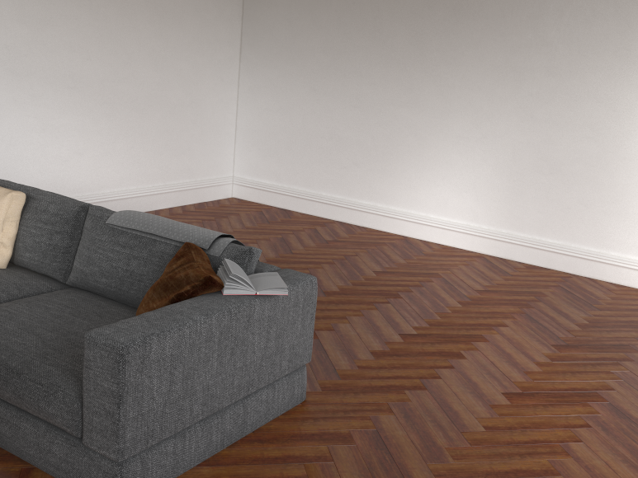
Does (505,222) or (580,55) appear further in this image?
(505,222)

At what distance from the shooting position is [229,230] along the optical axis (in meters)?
6.89

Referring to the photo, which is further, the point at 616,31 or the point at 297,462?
the point at 616,31

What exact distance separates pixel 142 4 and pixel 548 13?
3613 mm

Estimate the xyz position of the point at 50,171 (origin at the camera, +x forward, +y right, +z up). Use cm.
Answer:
(633, -231, 58)

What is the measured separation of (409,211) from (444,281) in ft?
5.05

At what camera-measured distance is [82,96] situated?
254 inches

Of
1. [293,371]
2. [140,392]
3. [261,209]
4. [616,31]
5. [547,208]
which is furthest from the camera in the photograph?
[261,209]

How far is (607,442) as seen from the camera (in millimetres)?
3450

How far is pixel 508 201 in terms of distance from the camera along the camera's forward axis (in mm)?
6731

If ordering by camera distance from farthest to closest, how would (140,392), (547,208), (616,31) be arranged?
(547,208), (616,31), (140,392)

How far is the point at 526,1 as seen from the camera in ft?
21.0

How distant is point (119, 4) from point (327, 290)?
10.8 ft

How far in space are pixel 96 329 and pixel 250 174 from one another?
583 centimetres

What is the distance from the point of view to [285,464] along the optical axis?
301cm

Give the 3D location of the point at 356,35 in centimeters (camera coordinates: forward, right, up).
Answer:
(732, 37, 201)

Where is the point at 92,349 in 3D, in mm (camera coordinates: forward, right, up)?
(2520, -783, -382)

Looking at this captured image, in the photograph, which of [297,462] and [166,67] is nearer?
[297,462]

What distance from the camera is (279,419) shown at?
3379 mm

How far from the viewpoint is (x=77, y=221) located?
389 centimetres

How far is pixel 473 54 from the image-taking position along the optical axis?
22.0ft

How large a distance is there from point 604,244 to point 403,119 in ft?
7.26

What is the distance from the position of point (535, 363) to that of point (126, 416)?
2.69m
